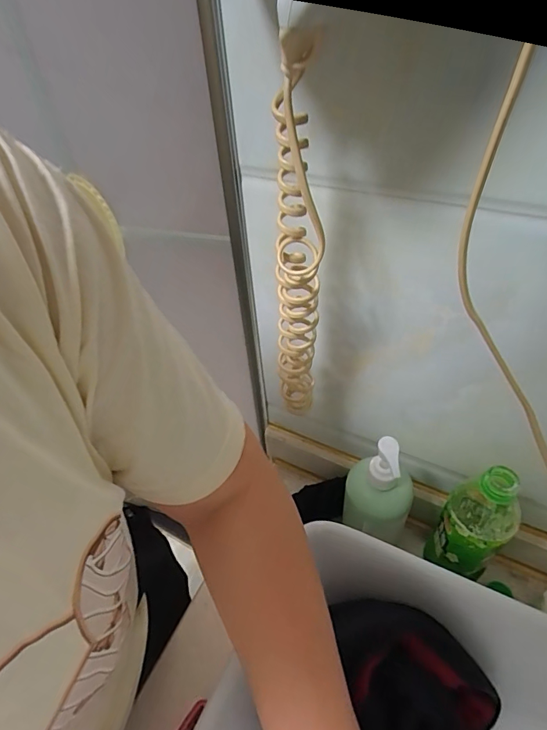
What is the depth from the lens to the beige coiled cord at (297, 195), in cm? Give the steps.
Opposite edges: (297, 26), (301, 412)
Actual size across the line of sight: about 29.6 cm
Size in the image = sqrt((301 - 297)^2 + (412 - 26)^2) = 386 px
Focal length: about 420 px
Depth = focal length * actual size / size in the image = 420 * 29.6 / 386 = 32.2 cm
